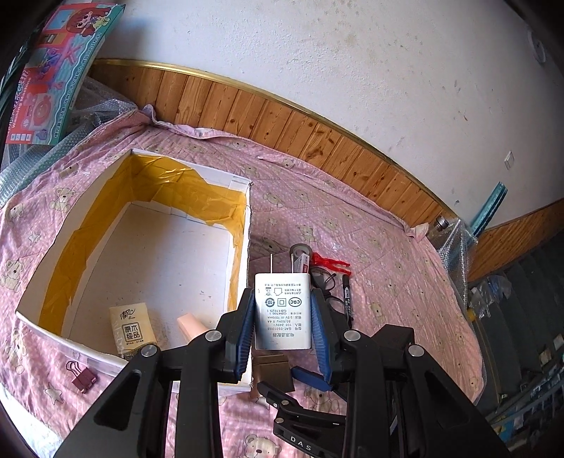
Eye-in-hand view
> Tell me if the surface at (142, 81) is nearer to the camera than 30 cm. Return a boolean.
false
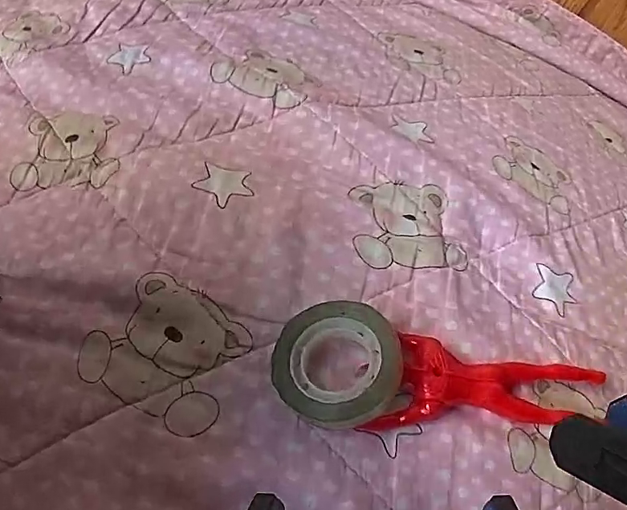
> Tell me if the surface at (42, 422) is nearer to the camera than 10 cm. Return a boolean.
false
